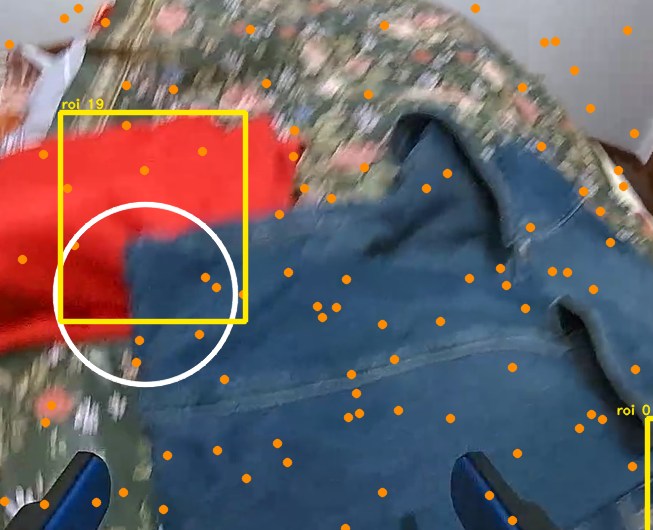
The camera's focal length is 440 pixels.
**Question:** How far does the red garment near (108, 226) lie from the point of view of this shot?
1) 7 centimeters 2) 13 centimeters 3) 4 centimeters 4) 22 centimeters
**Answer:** 4

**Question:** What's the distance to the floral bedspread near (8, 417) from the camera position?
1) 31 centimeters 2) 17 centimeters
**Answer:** 2

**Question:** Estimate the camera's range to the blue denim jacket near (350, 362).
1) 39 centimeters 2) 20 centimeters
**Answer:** 2

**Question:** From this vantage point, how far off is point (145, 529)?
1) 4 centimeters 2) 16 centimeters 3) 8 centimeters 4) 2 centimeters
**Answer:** 2

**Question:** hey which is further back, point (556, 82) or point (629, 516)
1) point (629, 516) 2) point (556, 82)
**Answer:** 2

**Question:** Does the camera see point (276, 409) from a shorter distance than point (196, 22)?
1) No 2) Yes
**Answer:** 2

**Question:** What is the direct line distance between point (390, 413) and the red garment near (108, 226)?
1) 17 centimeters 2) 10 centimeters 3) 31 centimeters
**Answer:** 1

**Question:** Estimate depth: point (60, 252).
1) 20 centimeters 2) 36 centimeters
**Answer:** 1

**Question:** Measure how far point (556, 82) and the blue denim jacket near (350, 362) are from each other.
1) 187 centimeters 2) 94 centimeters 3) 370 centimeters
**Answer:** 1

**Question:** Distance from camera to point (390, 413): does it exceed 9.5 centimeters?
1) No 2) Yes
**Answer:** 2

